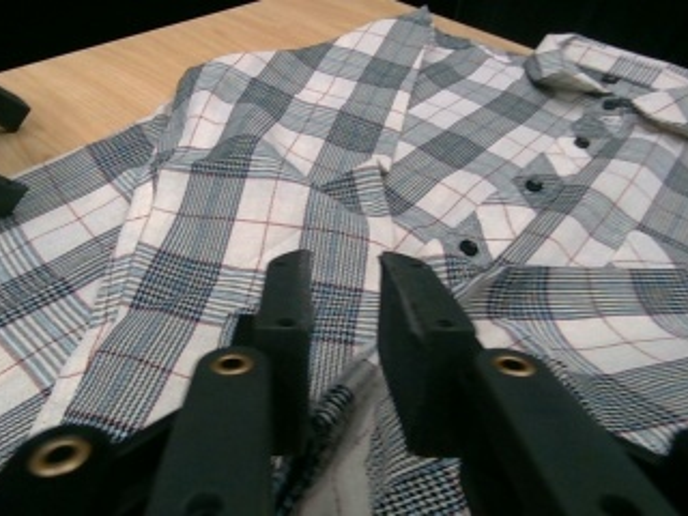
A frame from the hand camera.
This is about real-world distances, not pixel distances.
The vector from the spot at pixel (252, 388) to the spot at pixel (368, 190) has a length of 22.2cm.
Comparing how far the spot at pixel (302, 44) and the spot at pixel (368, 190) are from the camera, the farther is the spot at pixel (302, 44).
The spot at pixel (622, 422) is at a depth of 20.3cm.
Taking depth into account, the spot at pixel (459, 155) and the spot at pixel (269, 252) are 17.5cm apart.
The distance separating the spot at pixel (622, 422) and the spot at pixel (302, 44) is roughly 41.2cm.
